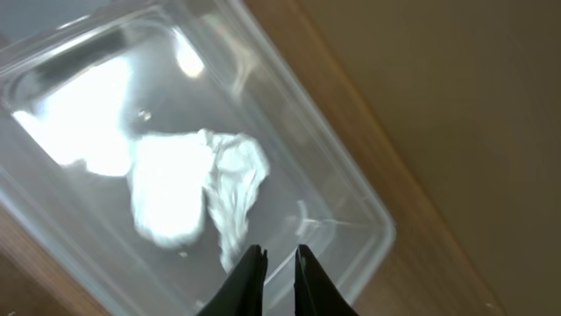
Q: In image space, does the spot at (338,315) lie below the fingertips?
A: Yep.
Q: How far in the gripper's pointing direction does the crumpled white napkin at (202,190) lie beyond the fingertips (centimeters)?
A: 16.3 centimeters along the approach axis.
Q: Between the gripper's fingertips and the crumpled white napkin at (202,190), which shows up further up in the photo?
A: The crumpled white napkin at (202,190) is further up in the photo.
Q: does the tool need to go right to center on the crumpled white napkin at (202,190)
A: nope
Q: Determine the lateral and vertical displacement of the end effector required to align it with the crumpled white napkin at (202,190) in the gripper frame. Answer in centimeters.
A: The gripper should go 7.6 centimeters left and 7.6 centimeters down.
